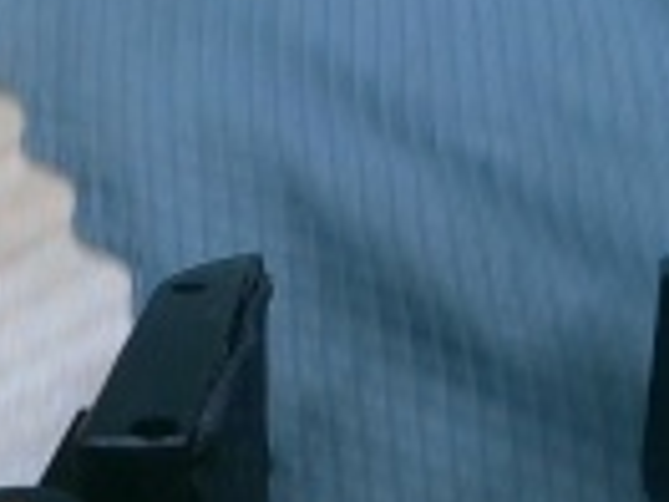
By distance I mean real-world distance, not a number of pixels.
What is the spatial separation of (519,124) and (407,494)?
0.048 m

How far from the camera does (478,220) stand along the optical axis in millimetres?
126

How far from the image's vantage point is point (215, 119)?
134 mm

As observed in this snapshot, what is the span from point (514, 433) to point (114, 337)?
4.4 centimetres

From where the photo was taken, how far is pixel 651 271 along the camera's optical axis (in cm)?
12.3

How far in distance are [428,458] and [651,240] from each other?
0.037 m

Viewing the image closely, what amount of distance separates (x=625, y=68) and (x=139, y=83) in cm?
6.0

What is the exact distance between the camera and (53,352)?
120mm

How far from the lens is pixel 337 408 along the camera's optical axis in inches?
4.57

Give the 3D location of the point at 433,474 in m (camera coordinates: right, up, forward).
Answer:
(0.010, -0.023, 0.112)

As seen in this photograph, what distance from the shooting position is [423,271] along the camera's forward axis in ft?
0.405

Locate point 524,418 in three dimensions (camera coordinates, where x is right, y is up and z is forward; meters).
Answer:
(0.020, -0.018, 0.115)

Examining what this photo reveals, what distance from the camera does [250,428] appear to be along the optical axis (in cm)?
8.7

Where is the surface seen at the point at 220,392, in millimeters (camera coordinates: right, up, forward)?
(-8, -10, 79)

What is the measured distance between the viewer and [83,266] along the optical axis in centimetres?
12.5

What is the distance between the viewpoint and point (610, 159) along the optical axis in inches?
5.11

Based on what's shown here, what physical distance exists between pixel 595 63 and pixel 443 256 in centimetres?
3.3
